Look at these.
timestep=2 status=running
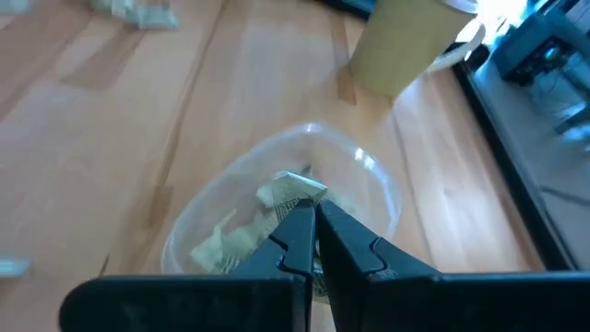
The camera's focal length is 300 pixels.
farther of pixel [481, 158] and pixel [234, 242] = Pixel [481, 158].
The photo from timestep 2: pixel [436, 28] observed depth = 11.1 inches.
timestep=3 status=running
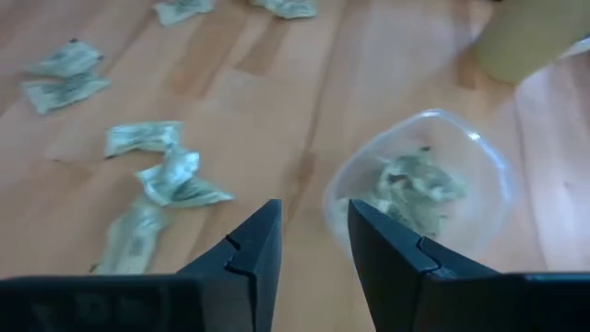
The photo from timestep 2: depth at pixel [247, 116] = 10.2 inches.
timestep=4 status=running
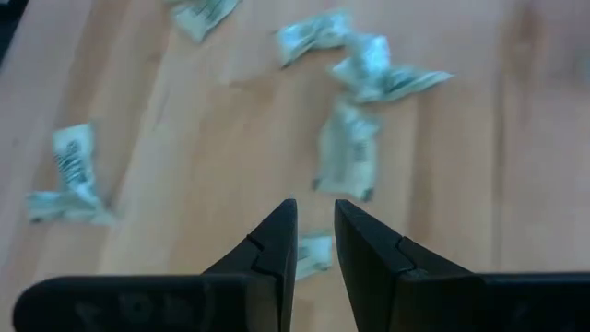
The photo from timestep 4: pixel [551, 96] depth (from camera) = 6.6 inches.
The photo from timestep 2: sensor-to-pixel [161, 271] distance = 6.7 inches.
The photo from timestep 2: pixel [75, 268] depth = 6.1 inches.
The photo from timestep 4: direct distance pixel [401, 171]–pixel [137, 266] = 6.5 inches.
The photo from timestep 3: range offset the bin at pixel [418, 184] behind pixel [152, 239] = 1.6 inches.
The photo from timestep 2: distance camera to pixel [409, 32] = 11.5 inches.
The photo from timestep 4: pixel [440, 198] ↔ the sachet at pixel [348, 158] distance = 2.1 inches.
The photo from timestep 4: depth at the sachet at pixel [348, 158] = 6.5 inches.
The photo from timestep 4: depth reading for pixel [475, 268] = 6.0 inches.
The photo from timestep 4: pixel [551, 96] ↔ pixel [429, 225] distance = 4.0 inches.
